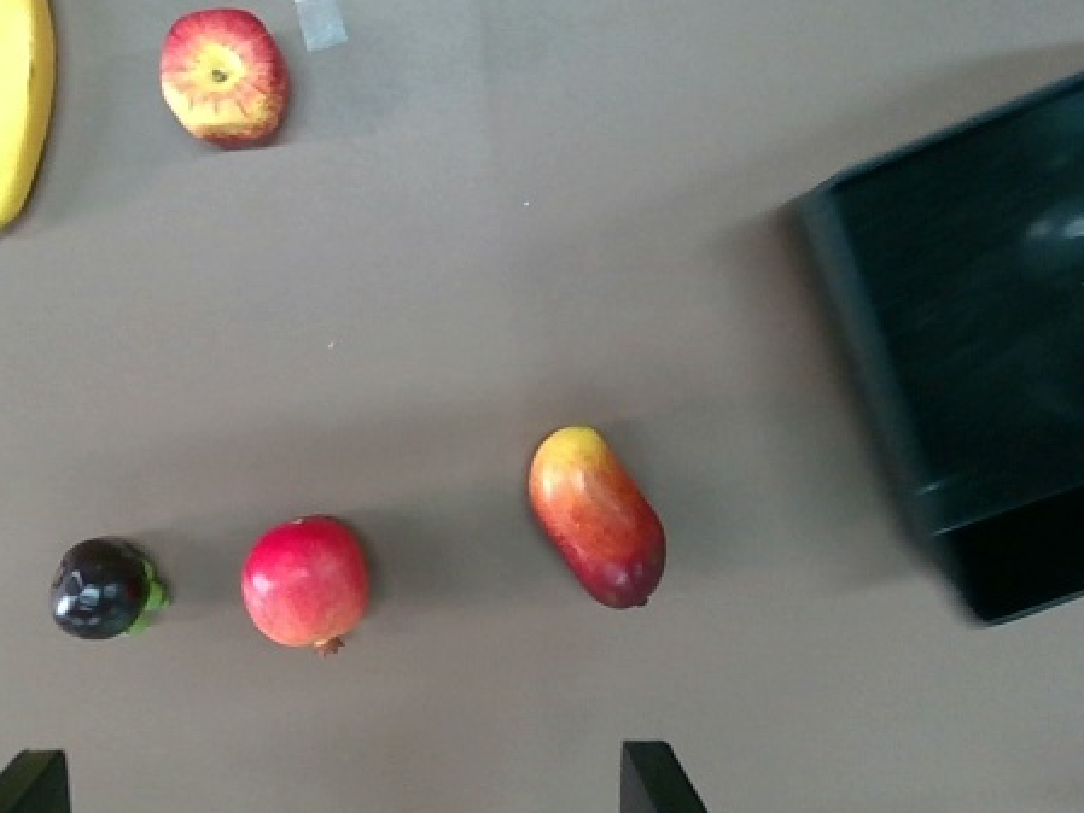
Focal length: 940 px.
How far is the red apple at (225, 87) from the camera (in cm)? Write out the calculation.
True span ≈ 6.9 cm
Endpoints: (217, 11), (232, 145)
Span in the image = √((232 − 217)² + (145 − 11)²) = 135 px
Distance = focal length × true span / span in the image = 940 × 6.9 / 135 = 48.0 cm
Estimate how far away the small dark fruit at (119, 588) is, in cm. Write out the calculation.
True span ≈ 6.9 cm
Endpoints: (51, 588), (162, 588)
Span in the image = 162 − 51 = 111 px
Distance = focal length × true span / span in the image = 940 × 6.9 / 111 = 58.4 cm
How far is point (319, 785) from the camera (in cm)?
66.1
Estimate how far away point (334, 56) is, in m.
0.549
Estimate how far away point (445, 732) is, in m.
0.650
